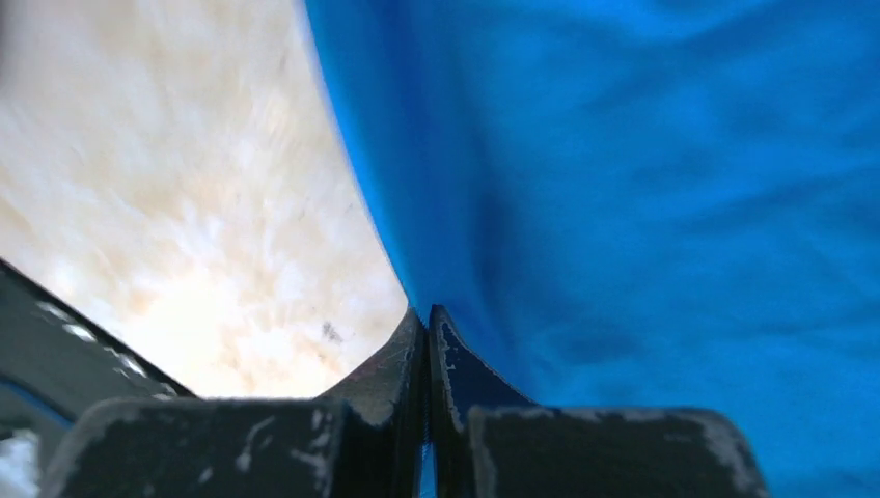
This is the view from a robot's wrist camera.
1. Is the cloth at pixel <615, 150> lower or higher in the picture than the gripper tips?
Higher.
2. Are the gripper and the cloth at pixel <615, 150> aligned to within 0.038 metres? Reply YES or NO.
NO.
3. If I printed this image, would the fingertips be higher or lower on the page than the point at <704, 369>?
Higher.
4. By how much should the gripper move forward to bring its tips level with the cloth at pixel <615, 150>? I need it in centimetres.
~5.3 centimetres.
